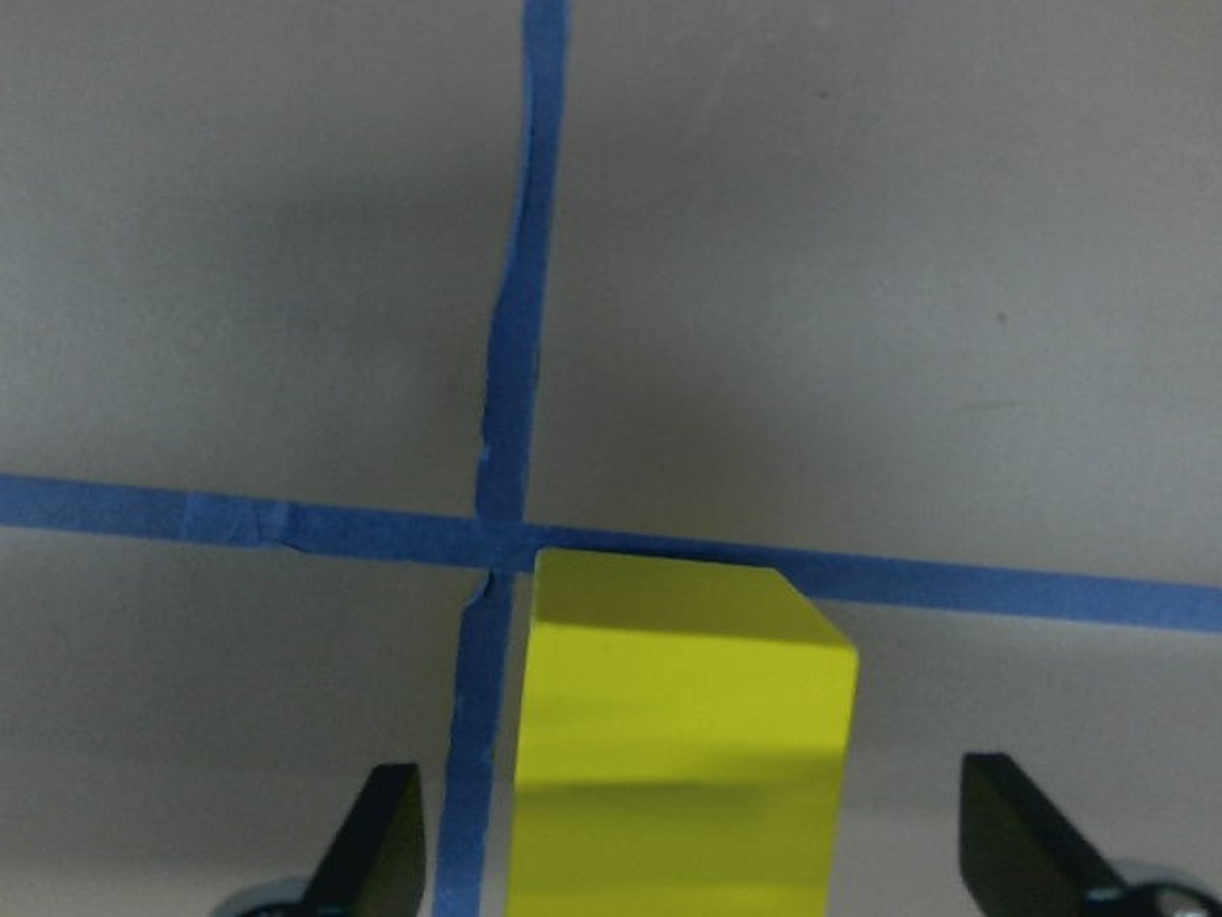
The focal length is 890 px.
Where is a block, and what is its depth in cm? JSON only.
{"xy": [690, 686], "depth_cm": 13.3}
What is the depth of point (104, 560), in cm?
17.6
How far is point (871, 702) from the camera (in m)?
0.190
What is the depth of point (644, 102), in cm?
17.4
